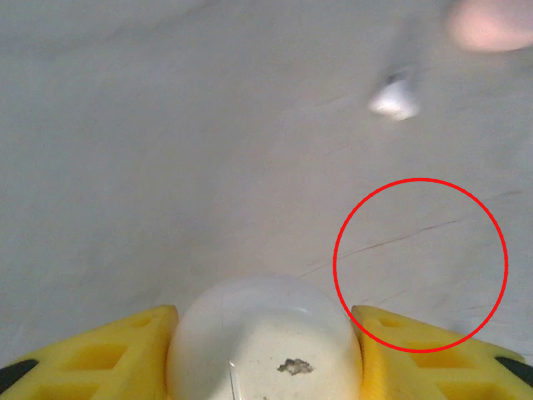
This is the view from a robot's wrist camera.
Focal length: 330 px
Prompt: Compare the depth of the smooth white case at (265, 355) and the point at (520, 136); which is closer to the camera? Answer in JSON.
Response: {"result": "smooth white case at (265, 355)"}

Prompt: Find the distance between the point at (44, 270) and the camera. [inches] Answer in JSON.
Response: {"result_in": 5.5}

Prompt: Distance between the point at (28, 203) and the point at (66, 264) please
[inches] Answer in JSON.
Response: {"result_in": 1.2}

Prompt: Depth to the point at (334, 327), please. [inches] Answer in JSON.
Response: {"result_in": 2.9}

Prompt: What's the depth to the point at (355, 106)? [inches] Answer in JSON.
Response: {"result_in": 7.0}

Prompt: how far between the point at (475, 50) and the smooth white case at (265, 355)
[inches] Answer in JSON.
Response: {"result_in": 8.8}

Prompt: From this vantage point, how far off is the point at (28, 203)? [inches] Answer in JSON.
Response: {"result_in": 5.5}

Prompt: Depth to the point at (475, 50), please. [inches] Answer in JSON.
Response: {"result_in": 7.8}

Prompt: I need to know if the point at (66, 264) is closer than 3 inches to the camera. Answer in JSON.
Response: {"result": false}

